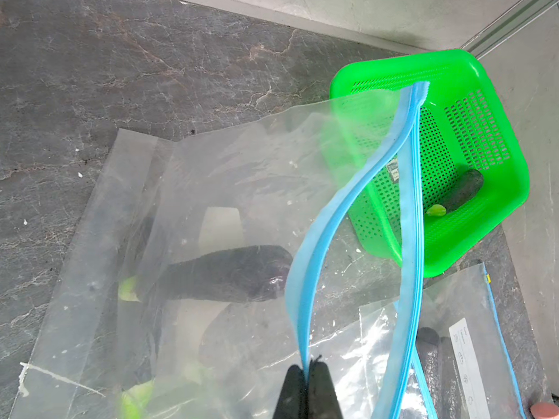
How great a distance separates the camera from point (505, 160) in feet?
1.646

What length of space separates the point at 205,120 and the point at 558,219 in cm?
69.1

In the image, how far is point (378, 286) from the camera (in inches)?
16.62

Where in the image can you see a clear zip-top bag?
(252, 181)

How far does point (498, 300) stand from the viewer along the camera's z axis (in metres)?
0.530

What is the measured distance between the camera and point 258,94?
1.374ft

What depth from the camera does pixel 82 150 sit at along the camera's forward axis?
0.320 m

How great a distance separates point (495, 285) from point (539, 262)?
16.0cm

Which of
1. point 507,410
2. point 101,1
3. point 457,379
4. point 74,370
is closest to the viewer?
point 74,370

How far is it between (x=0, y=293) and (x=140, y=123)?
189 millimetres

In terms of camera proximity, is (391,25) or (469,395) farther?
(391,25)

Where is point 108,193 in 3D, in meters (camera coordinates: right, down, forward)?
(-0.169, -0.014, 0.319)

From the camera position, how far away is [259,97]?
0.418m

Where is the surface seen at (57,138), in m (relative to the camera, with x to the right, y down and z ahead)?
(-0.213, -0.064, 0.314)

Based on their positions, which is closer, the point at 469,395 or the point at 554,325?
the point at 469,395

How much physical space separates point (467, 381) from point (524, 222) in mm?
400

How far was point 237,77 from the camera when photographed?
412 millimetres

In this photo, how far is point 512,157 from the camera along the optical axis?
1.614 ft
